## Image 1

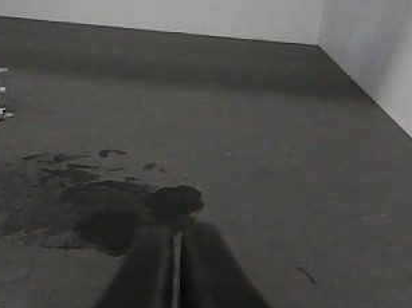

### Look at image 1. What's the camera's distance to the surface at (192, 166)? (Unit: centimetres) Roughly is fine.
50

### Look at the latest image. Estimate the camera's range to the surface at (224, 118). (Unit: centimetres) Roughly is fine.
62

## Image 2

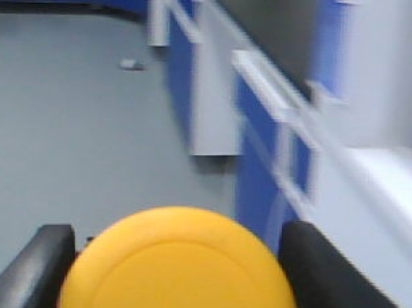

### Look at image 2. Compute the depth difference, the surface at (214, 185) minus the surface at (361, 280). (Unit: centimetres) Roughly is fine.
237

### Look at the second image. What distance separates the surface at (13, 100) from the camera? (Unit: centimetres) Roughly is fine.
310

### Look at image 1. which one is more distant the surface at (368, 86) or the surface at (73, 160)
surface at (368, 86)

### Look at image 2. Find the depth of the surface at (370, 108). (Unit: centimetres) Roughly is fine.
69

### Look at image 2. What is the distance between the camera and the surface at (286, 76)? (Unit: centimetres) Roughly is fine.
130

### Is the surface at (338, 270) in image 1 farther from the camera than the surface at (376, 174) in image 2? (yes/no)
no

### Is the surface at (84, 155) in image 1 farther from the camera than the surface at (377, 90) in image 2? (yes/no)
no

